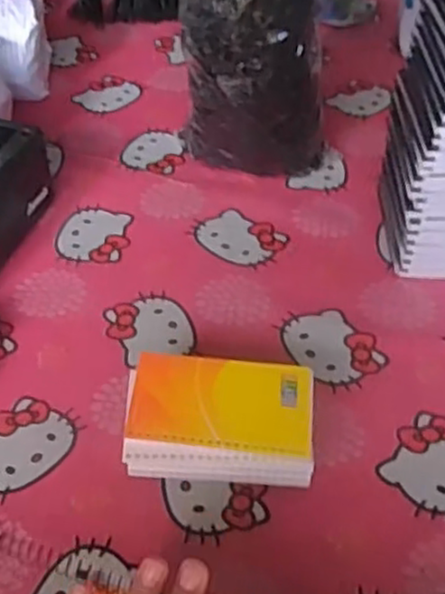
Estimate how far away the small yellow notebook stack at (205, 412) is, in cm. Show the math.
Edges: (125, 413), (312, 426)
Actual size: about 13.9 cm
Apparent size = sqrt((312 - 125)^2 + (426 - 413)^2) = 187 px
Focal length: about 720 px
Depth = focal length * actual size / apparent size = 720 * 13.9 / 187 = 53.5 cm
